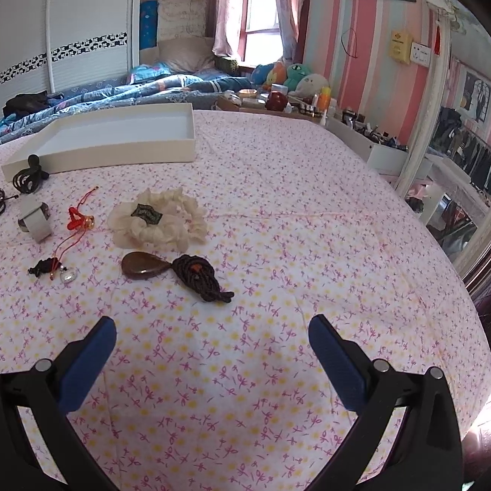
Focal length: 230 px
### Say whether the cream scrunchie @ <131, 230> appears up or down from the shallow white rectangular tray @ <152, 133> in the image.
Down

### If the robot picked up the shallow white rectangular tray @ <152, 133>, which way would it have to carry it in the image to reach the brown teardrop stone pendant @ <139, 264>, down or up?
Down

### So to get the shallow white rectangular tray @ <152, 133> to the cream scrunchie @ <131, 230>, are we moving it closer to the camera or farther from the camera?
Closer

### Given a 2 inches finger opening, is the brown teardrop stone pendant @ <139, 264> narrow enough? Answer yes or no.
Yes

